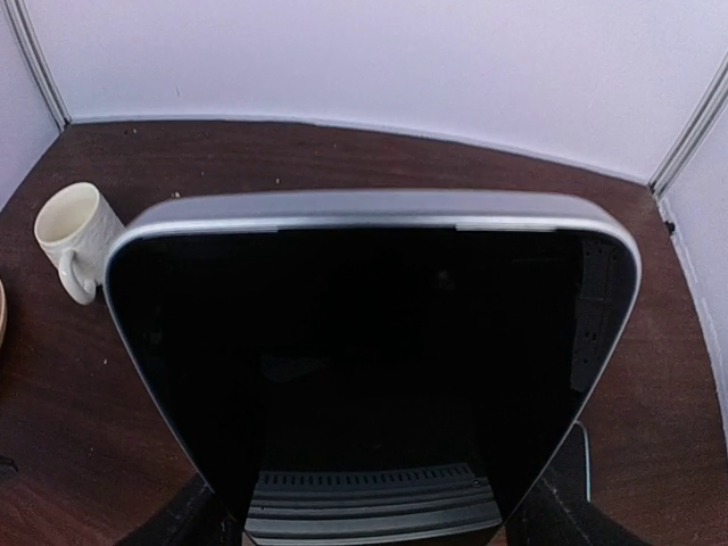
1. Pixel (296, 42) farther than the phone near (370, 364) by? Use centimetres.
About 42.6 centimetres
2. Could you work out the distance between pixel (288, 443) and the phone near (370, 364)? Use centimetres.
About 2.7 centimetres
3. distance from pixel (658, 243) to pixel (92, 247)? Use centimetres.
About 75.4 centimetres
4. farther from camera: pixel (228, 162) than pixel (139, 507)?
Yes
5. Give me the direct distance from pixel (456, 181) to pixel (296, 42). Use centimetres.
About 30.6 centimetres
